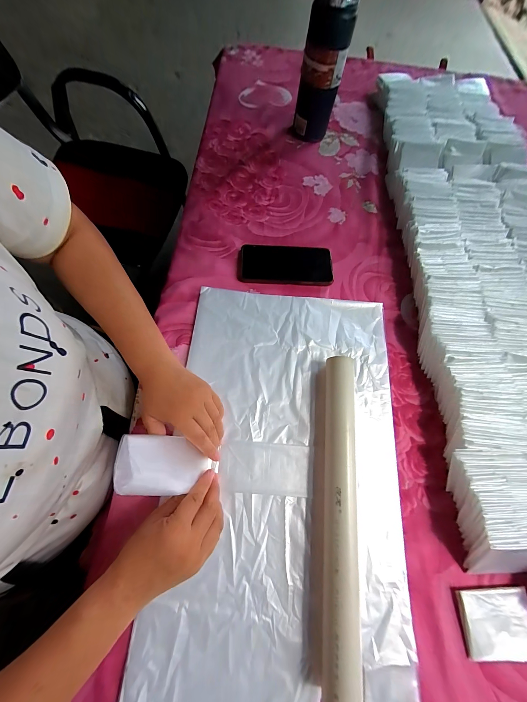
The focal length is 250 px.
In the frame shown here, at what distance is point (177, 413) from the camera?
0.939 ft

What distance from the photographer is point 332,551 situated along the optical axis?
272 mm

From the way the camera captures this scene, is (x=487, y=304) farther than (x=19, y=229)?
Yes

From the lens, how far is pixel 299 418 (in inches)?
13.86

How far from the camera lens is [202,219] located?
469 millimetres

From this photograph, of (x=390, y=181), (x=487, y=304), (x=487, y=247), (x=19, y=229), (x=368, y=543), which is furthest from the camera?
(x=390, y=181)

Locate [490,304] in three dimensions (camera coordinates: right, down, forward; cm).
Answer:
(35.4, -7.3, 38.5)

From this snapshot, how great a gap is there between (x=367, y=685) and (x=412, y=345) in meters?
0.411

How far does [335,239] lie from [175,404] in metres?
0.409

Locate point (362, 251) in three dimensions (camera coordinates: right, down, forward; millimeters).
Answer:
(187, -187, 463)

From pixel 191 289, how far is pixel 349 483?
0.366 m

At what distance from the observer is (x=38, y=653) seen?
0.207 m

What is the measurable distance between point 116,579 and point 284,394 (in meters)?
0.262

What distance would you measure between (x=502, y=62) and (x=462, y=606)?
1.952m

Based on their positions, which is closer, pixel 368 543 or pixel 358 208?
pixel 368 543

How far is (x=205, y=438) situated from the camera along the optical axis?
0.972 ft

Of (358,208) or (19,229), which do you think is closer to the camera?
(19,229)

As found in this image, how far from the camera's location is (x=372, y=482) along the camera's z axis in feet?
1.072

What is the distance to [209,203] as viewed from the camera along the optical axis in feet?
1.575

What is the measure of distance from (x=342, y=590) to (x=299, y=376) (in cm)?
24.3

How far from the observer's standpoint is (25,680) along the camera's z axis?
19.4 centimetres

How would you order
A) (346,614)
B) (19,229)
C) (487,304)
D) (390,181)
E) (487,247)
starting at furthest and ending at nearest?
(390,181) > (487,247) > (487,304) > (346,614) > (19,229)

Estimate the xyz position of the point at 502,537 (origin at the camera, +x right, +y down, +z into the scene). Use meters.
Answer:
(0.268, 0.209, 0.277)
